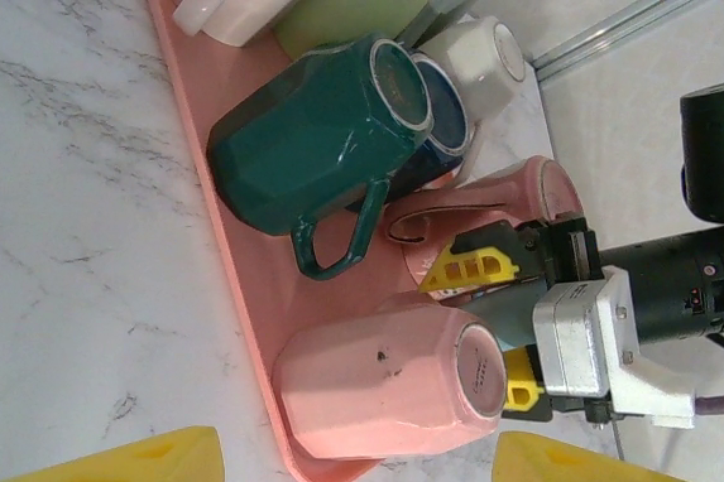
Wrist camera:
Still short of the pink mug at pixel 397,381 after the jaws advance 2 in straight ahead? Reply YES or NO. YES
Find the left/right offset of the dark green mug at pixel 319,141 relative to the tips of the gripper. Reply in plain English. Lining my fingers up with the dark green mug at pixel 319,141 takes a sideways move of 0.8 in left.
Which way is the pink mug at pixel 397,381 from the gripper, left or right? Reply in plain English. From the hand's current position, the pink mug at pixel 397,381 is to the right.
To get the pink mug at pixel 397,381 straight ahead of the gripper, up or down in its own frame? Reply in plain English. In the end effector's frame, the vertical direction toward the pink mug at pixel 397,381 is down.
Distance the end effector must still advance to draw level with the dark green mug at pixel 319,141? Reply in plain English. Looking down the gripper's axis, the fingertips are behind the dark green mug at pixel 319,141 by 7.0 in.
